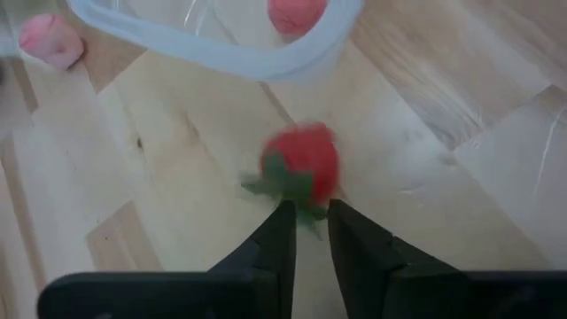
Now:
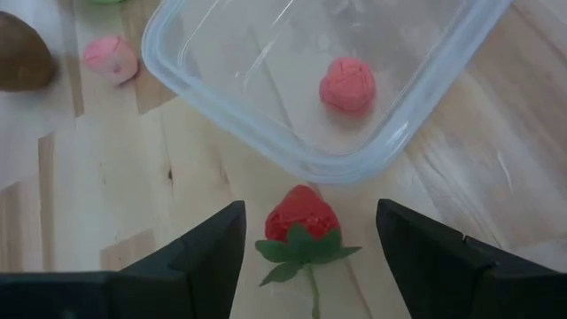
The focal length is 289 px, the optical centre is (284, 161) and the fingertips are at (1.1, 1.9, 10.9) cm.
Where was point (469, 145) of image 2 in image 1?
[427, 36]
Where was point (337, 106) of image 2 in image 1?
[288, 22]
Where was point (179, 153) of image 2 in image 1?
[144, 120]
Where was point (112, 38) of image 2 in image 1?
[46, 16]
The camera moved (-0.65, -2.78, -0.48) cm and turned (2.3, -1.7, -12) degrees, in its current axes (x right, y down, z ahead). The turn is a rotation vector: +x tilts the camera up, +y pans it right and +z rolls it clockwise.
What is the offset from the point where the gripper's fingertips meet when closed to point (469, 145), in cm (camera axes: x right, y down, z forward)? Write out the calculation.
In image 1: (427, 36)
Lens distortion: small
With the camera's turn undone = (427, 36) rotated by (-2.3, 1.7, 12) degrees = (458, 81)
Disparity in y = 81 - 145 = -64 px
Pixels from centre = 81 - 161 = -80 px
Depth = (focal length * move down - pixels from centre * move ahead) / disparity = (289 * (-2.78) - (-80) * (-0.48)) / (-64) = (-803.42 - 38.4) / (-64) = -841.82 / (-64) = 13.2 cm
Right of the camera = (x - centre x) * depth / focal length = (469 - 284) * 13.2 / 289 = 8.4 cm
Down from the camera = (y - centre y) * depth / focal length = (145 - 161) * 13.2 / 289 = -0.7 cm
From the fingertips = (right, down, depth) - fingertips = (8.4, -0.7, 13.2) - (1.1, 1.9, 10.9) = (7.3, -2.6, 2.3) cm
Between the fingers? no
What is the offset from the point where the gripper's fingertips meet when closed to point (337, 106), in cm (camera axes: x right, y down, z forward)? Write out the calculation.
In image 1: (288, 22)
Lens distortion: small
With the camera's turn undone = (288, 22) rotated by (-2.3, 1.7, 12) degrees = (324, 40)
Disparity in y = 40 - 106 = -66 px
Pixels from centre = 40 - 161 = -121 px
Depth = (focal length * move down - pixels from centre * move ahead) / disparity = (289 * (-2.78) - (-121) * (-0.48)) / (-66) = (-803.42 - 58.08) / (-66) = -861.5 / (-66) = 13.1 cm
Right of the camera = (x - centre x) * depth / focal length = (337 - 284) * 13.1 / 289 = 2.4 cm
Down from the camera = (y - centre y) * depth / focal length = (106 - 161) * 13.1 / 289 = -2.5 cm
From the fingertips = (right, down, depth) - fingertips = (2.4, -2.5, 13.1) - (1.1, 1.9, 10.9) = (1.3, -4.4, 2.2) cm
Between the fingers? no
